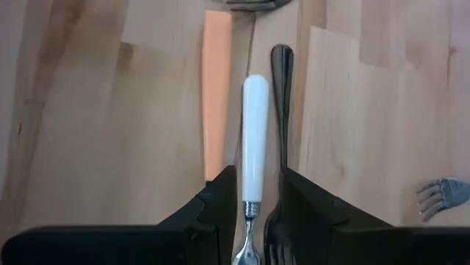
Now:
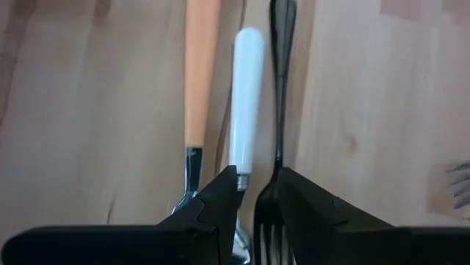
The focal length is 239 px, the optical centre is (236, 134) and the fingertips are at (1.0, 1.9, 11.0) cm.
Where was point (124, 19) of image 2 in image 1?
[145, 65]
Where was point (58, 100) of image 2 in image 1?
[85, 139]
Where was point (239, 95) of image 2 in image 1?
[248, 130]
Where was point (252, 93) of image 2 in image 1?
[261, 133]
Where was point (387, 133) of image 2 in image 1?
[369, 161]
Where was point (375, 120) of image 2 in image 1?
[360, 150]
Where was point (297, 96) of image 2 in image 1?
[296, 135]
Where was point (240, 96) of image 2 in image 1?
[249, 130]
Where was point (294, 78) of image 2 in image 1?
[293, 118]
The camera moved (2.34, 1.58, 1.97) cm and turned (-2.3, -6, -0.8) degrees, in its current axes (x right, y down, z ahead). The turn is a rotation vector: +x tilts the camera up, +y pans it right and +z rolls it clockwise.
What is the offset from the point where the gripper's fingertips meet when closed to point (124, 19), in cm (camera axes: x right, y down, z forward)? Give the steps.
In image 1: (145, 65)
Lens distortion: small
Corrected for the turn = (145, 65) rotated by (2.3, 6, 0.8) degrees = (173, 56)
Shift in x = 173 - 124 = 49 px
Pixels from centre = 173 - 236 = -63 px
Depth = (focal length * move right - pixels from centre * move ahead) / shift = (239 * 2.34 - (-63) * 1.97) / 49 = (559.26 - (-124.11)) / 49 = 683.37 / 49 = 13.9 cm
Right of the camera = (x - centre x) * depth / focal length = (124 - 236) * 13.9 / 239 = -6.5 cm
Down from the camera = (y - centre y) * depth / focal length = (19 - 134) * 13.9 / 239 = -6.7 cm
Offset = (right, down, depth) - fingertips = (-6.5, -6.7, 13.9) - (1.0, 1.9, 11.0) = (-7.5, -8.6, 2.9) cm
Is that point where the fingertips would close? no
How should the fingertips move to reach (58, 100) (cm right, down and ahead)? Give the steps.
In image 1: (85, 139)
Lens distortion: small
Corrected for the turn = (85, 139) rotated by (2.3, 6, 0.8) degrees = (118, 128)
Shift in x = 118 - 58 = 60 px
Pixels from centre = 118 - 236 = -118 px
Depth = (focal length * move right - pixels from centre * move ahead) / shift = (239 * 2.34 - (-118) * 1.97) / 60 = (559.26 - (-232.46)) / 60 = 791.72 / 60 = 13.2 cm
Right of the camera ~ -10.0 cm
Down from the camera ~ -1.9 cm
Offset = (right, down, depth) - fingertips = (-10.0, -1.9, 13.2) - (1.0, 1.9, 11.0) = (-11.0, -3.8, 2.2) cm
Is that point where the fingertips would close? no
